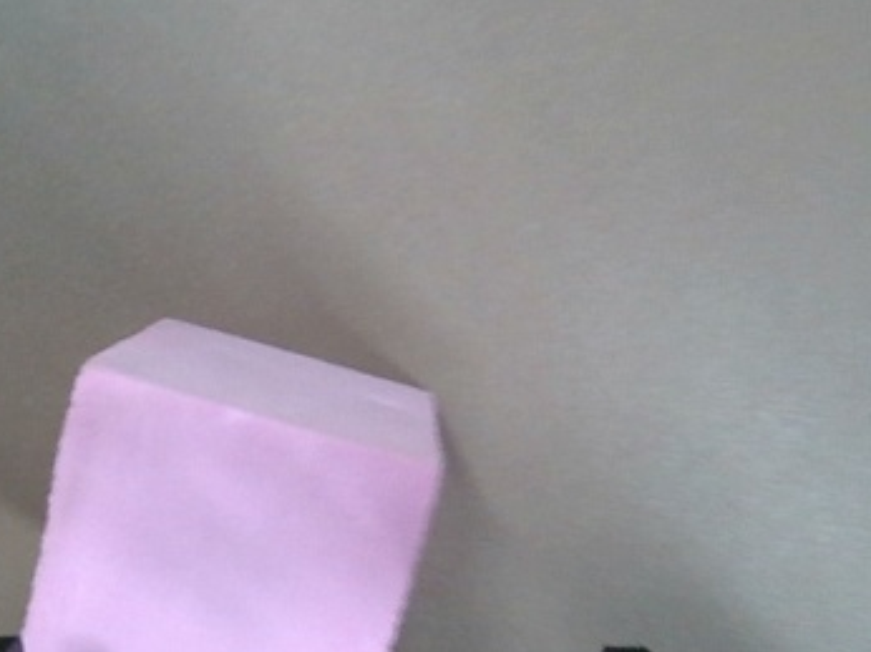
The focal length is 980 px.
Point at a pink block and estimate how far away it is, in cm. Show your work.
Position in the image: (242, 502)
Endpoints: (52, 495), (406, 593)
Span in the image = sqrt((406 - 52)^2 + (593 - 495)^2) = 367 px
Actual span: about 5.9 cm
Depth = focal length * actual span / span in the image = 980 * 5.9 / 367 = 15.8 cm
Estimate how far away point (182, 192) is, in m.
0.212
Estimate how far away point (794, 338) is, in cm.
21.6
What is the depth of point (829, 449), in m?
0.220
